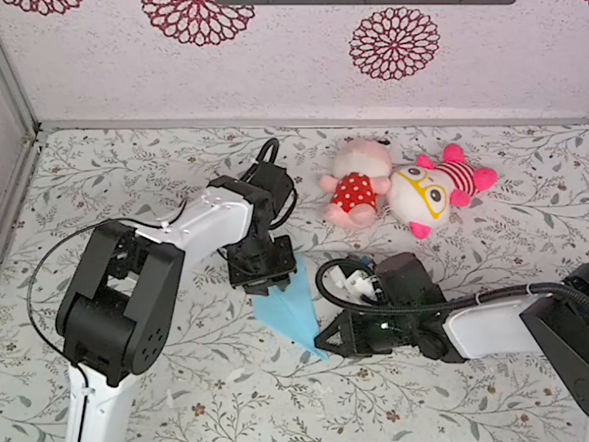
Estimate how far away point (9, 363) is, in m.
0.918
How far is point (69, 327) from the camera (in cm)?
57.5
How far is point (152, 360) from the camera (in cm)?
58.8
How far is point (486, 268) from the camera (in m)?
1.029
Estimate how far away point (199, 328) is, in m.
0.956
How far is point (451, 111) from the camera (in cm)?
128.1
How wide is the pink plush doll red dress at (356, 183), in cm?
10.6
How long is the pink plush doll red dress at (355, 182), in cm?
17.5
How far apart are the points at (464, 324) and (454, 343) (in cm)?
3.7
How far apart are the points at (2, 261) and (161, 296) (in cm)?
63.1
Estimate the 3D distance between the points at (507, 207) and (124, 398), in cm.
78.4
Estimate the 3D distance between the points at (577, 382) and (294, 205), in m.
0.471
